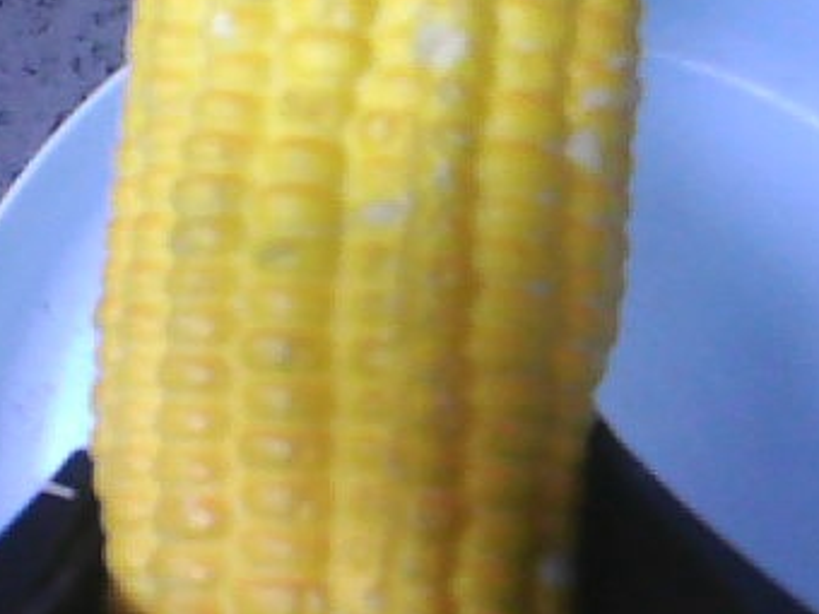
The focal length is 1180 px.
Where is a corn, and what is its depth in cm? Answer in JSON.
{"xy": [364, 278], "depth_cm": 8.5}
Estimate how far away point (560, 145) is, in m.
0.09
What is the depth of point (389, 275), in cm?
8.5
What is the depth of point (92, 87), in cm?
21.7
